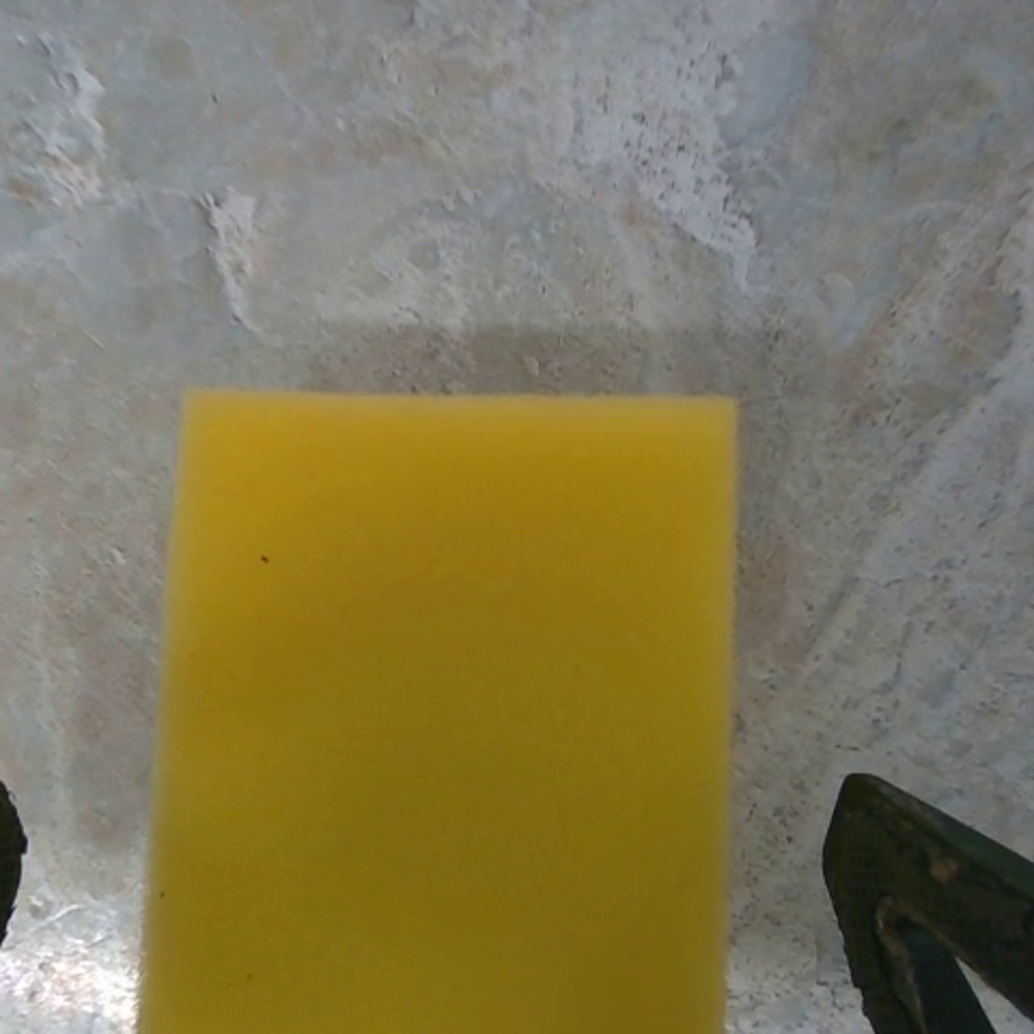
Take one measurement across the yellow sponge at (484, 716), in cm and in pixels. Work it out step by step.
True size ~ 6.7 cm
Edge pixels: (162, 712), (729, 720)
Size in pixels = sqrt((729 - 162)**2 + (720 - 712)**2) = 567 px
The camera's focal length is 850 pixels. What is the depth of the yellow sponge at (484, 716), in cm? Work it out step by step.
Distance from the camera = focal length * true size / size in pixels = 850 * 6.7 / 567 = 10.0 cm
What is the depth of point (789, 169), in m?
0.130
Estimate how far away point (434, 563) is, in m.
0.101
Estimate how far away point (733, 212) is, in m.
0.131
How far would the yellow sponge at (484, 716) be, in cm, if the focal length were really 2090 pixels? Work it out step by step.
Distance from the camera = focal length * true size / size in pixels = 2090 * 6.7 / 567 = 24.7 cm
